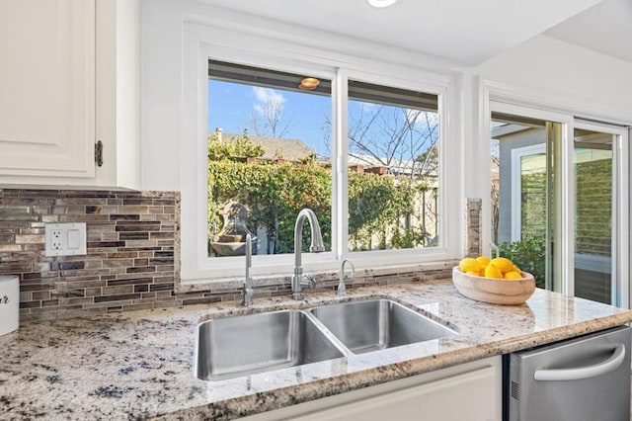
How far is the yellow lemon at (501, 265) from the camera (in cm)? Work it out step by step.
Endpoints: (495, 257), (512, 271)
True span ~ 9.0 cm
Span in pixels = sqrt((512 - 495)**2 + (271 - 257)**2) = 22 px
Focal length ~ 340 px
Depth = focal length * true span / span in pixels = 340 * 9.0 / 22 = 139.1 cm
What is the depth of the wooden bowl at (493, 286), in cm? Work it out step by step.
Endpoints: (452, 283), (535, 289)
True span ~ 32.9 cm
Span in pixels = sqrt((535 - 452)**2 + (289 - 283)**2) = 83 px
Depth = focal length * true span / span in pixels = 340 * 32.9 / 83 = 134.8 cm
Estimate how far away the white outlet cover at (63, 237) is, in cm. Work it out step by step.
Endpoints: (45, 239), (86, 239)
True span ~ 14.8 cm
Span in pixels = 86 - 45 = 41 px
Depth = focal length * true span / span in pixels = 340 * 14.8 / 41 = 122.7 cm
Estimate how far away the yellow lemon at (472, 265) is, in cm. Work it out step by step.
Endpoints: (458, 265), (482, 266)
True span ~ 10.7 cm
Span in pixels = sqrt((482 - 458)**2 + (266 - 265)**2) = 24 px
Depth = focal length * true span / span in pixels = 340 * 10.7 / 24 = 151.6 cm
